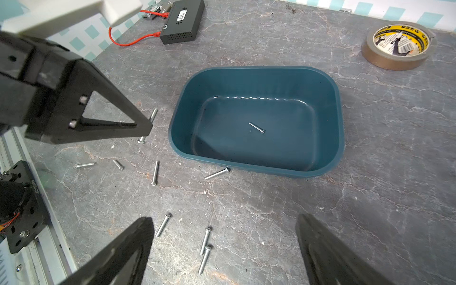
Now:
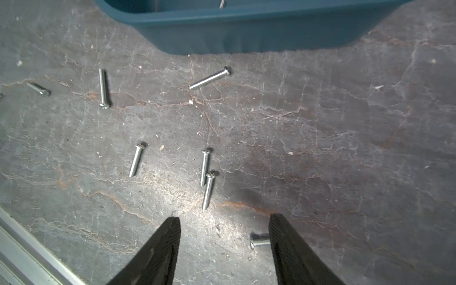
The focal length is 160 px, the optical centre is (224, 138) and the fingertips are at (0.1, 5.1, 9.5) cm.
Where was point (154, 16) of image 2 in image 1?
[194, 157]
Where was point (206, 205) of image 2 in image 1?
[201, 271]
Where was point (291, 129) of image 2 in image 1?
[264, 225]
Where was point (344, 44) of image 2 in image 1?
[300, 178]
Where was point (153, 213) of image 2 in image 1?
[164, 269]
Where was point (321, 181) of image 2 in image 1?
[282, 270]
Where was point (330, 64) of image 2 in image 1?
[292, 186]
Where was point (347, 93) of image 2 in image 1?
[301, 208]
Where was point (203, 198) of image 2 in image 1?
[200, 265]
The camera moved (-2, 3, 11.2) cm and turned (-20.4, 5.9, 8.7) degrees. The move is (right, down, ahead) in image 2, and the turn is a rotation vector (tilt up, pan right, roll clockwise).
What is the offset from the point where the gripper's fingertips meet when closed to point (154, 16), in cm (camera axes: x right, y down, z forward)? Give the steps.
Match in image 1: (194, 157)
Lens distortion: small, but non-square pixels can throw off triangulation
Depth by eye ~ 10.7 cm
Right of the camera ~ -4.7 cm
Down from the camera ~ -7.6 cm
From the fingertips = (right, down, depth) - fingertips = (-4.7, -7.6, 10.7) - (0.1, 5.1, 9.5) = (-4.8, -12.7, 1.2) cm
Would the fingertips close on that exact spot? no
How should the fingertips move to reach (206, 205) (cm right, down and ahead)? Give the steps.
Match in image 1: (201, 271)
Lens distortion: small
With the camera's turn undone = (201, 271) rotated by (20.4, -5.9, -8.7) degrees = (203, 198)
Parallax in y = 198 - 205 = -7 px, too small to triangulate
Depth by eye ~ 15.9 cm
Right of the camera ~ -1.8 cm
Down from the camera ~ 6.2 cm
From the fingertips = (right, down, depth) - fingertips = (-1.8, 6.2, 15.9) - (0.1, 5.1, 9.5) = (-1.9, 1.1, 6.4) cm
Would the fingertips close on that exact spot? no
